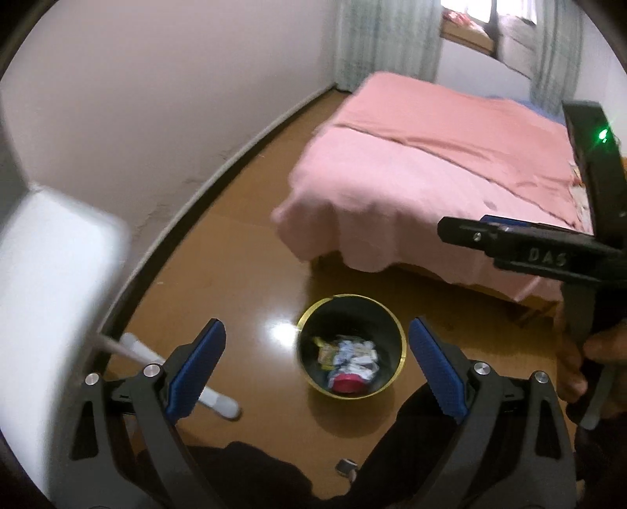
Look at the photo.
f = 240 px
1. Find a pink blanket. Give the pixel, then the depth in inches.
(x=431, y=176), 22.6 inches
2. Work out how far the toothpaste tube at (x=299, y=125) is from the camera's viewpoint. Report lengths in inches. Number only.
not in frame
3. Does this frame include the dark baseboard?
yes
